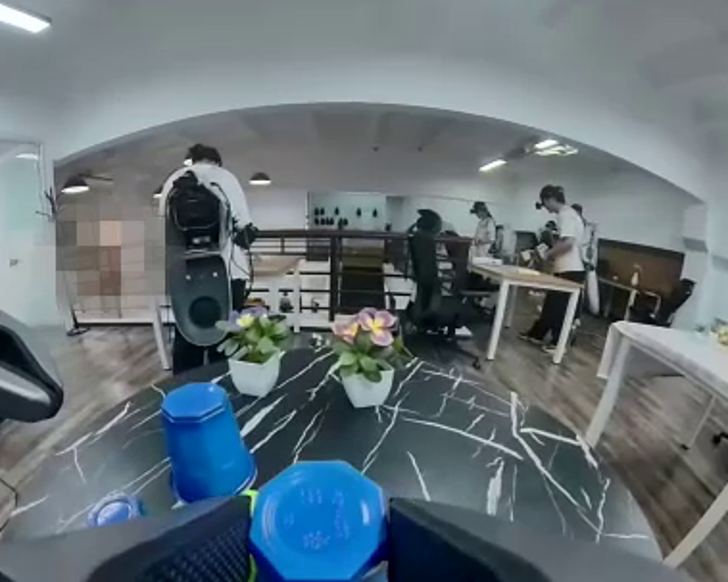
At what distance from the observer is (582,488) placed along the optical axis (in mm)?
277

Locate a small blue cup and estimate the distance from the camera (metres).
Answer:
[116, 509], 0.130 metres

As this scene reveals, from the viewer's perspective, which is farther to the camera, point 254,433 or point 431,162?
point 431,162

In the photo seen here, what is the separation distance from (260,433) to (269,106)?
2.663m

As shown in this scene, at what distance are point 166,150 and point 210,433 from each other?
4.708 m

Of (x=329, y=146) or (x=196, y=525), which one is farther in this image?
(x=329, y=146)

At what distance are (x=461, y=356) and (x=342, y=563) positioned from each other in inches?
99.24

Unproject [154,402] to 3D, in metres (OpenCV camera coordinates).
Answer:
(-0.354, 0.177, 0.390)

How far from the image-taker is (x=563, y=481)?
293 millimetres

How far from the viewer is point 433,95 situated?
2.350 metres

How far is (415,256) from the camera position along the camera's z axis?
7.048 feet

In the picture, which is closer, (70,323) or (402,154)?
(70,323)

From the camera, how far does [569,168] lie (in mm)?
4427

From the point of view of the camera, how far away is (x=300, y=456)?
0.317m

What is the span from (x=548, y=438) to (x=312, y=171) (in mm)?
4307

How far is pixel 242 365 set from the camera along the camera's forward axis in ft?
1.385

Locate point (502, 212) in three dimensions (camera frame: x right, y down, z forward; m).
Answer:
(2.194, -1.295, 4.564)

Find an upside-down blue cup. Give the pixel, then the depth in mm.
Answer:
(206, 444), 160 mm

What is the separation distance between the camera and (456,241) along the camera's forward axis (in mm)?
2690
